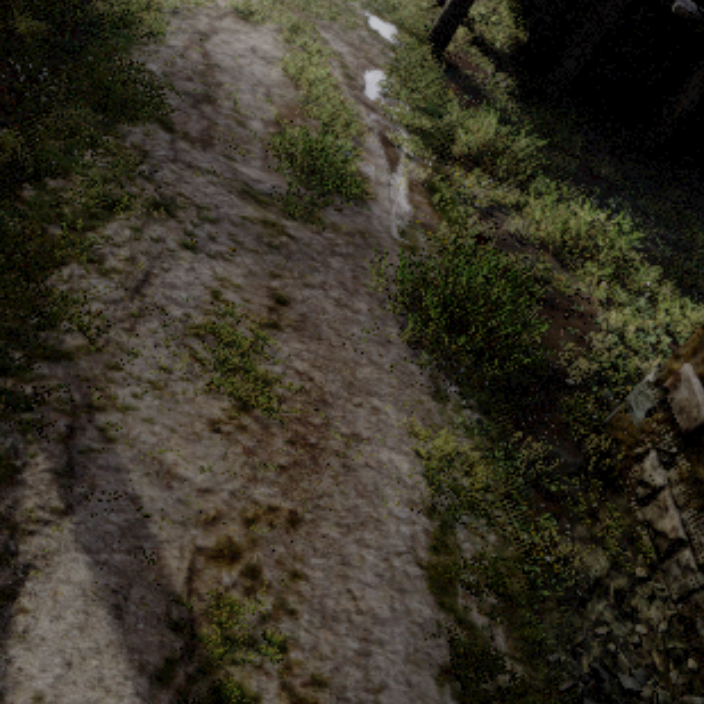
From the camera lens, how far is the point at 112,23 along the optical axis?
9.87 meters

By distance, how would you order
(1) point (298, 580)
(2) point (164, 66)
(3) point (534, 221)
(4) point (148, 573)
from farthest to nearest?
(3) point (534, 221) → (2) point (164, 66) → (1) point (298, 580) → (4) point (148, 573)

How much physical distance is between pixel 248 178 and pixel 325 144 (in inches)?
40.3

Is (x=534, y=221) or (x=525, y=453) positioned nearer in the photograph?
(x=525, y=453)

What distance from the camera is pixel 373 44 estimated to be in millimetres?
12634

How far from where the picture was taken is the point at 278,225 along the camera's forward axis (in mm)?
7870

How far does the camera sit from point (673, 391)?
6642 millimetres

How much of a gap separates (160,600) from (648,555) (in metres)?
4.35

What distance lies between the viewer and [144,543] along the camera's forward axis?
15.1ft

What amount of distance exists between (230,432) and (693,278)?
9299 mm

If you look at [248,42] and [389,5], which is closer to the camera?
[248,42]

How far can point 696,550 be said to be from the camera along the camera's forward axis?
6019 mm

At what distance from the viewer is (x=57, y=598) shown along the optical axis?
4159mm

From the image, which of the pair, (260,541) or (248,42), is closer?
(260,541)

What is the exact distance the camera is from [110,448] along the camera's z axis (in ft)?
16.6

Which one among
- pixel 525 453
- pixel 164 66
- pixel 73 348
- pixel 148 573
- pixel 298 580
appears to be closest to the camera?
pixel 148 573

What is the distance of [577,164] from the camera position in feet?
44.5

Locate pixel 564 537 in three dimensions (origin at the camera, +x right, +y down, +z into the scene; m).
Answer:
(1.88, 1.64, 6.28)

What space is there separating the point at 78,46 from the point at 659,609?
352 inches

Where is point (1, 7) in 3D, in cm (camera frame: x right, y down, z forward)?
(-423, -413, 915)

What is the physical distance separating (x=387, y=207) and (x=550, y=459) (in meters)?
3.75

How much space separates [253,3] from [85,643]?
1029 centimetres

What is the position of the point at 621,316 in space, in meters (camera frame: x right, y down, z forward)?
(3.60, -0.45, 9.62)
